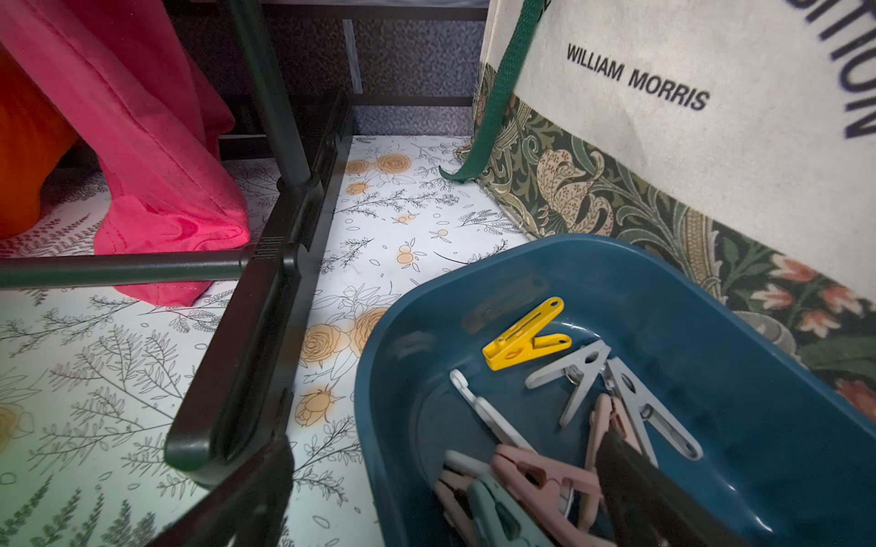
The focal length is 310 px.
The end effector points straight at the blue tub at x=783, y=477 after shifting fourteen centimetres right and four centimetres down.
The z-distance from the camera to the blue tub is thirteen centimetres.
